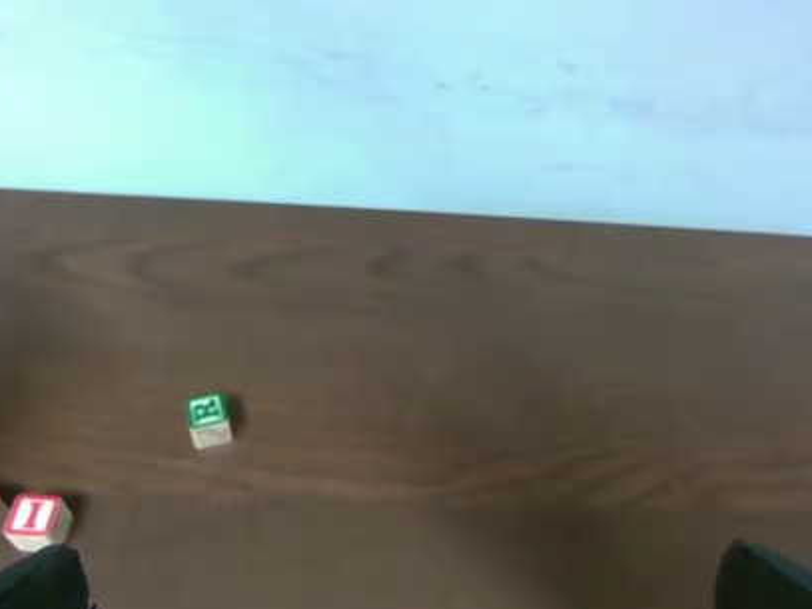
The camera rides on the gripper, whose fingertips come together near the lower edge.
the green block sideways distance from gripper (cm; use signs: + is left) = +14.6
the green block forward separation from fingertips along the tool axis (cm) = 37.2
